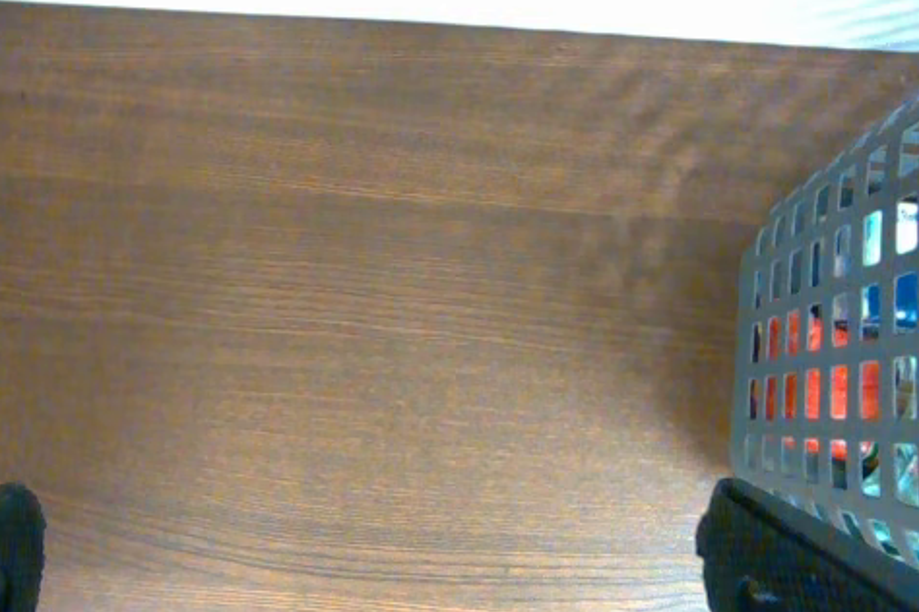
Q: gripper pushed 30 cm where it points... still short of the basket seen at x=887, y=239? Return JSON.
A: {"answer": false}
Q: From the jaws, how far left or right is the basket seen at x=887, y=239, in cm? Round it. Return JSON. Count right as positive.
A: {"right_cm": 22}
